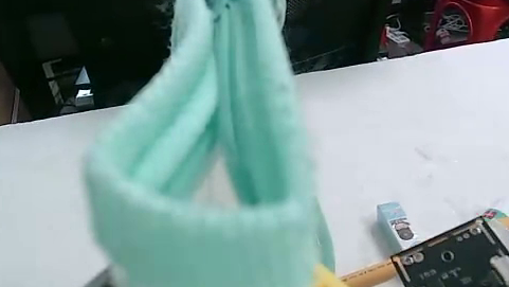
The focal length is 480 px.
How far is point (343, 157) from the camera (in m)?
0.42
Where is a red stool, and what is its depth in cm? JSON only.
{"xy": [487, 12], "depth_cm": 143.7}
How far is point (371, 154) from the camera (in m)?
0.42
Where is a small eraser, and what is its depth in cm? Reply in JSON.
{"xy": [395, 228], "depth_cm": 32.8}
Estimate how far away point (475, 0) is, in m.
1.50
